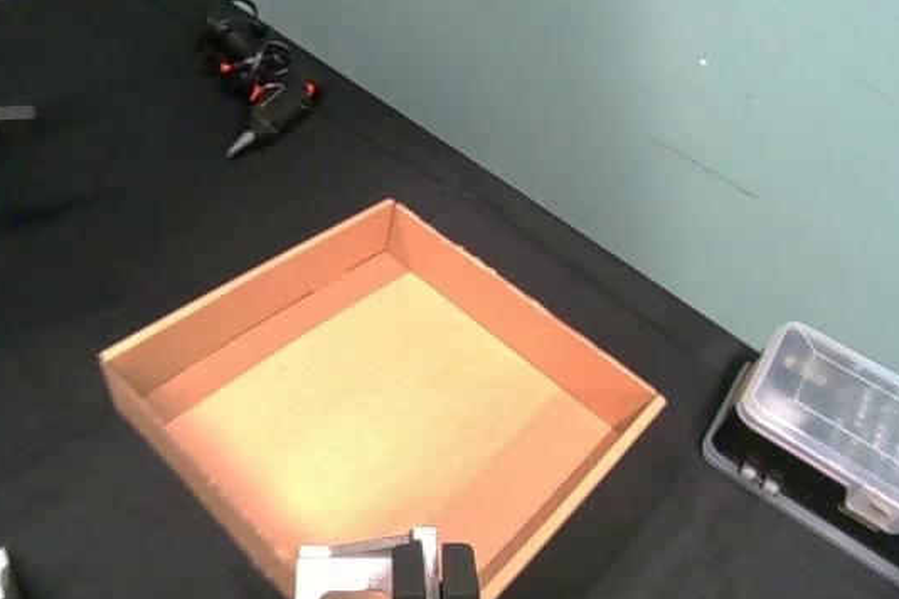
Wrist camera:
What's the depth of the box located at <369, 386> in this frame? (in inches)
14.5 in
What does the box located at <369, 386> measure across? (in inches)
7.9 in
